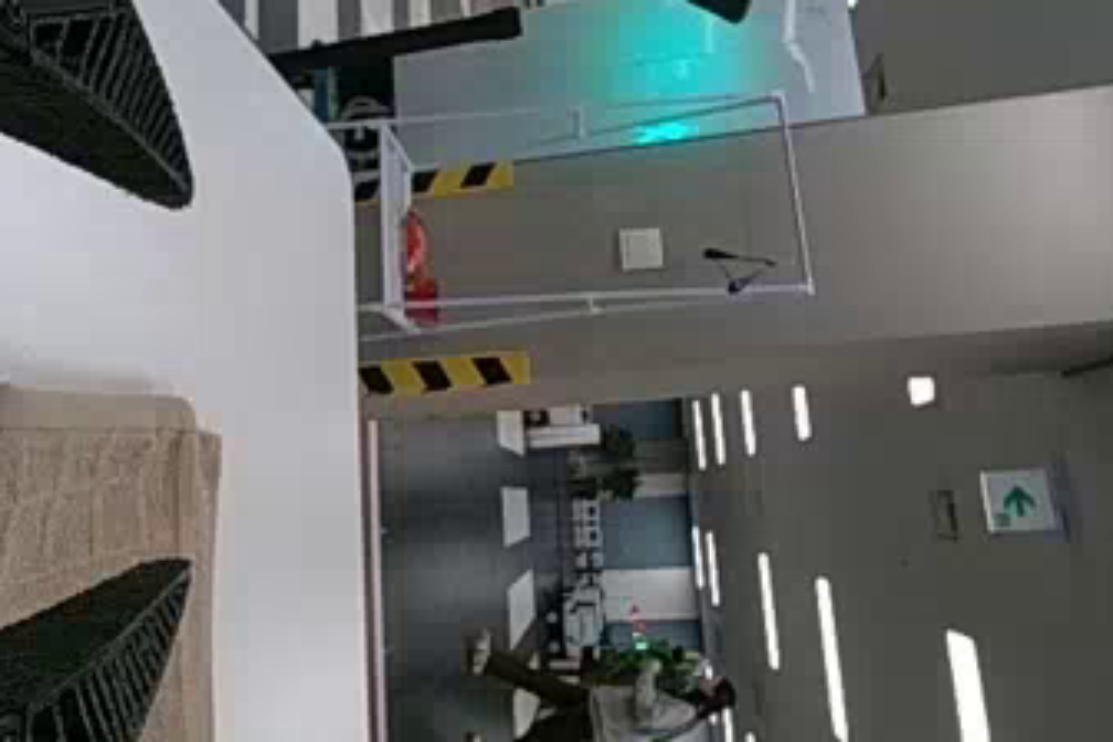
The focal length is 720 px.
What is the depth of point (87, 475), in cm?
28.7
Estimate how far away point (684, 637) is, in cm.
1100.8
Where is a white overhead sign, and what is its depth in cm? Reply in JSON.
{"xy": [1018, 491], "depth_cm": 267.7}
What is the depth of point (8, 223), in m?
0.27
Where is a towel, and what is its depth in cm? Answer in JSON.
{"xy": [61, 481], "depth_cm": 27.0}
